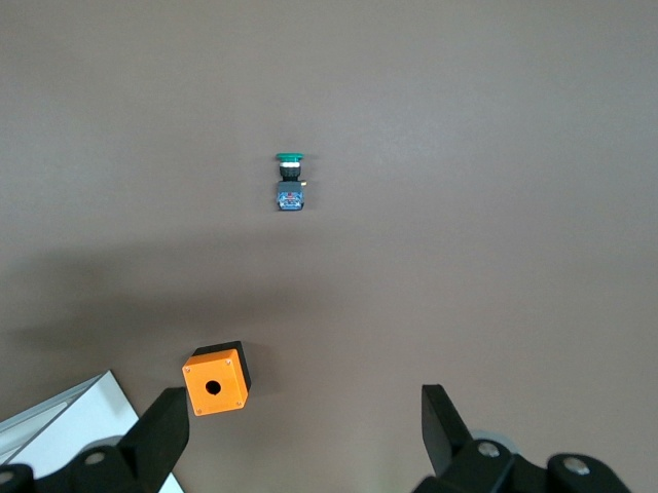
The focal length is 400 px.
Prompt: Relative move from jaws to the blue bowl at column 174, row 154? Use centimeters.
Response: Not in view

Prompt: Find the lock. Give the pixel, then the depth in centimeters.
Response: Lock not found

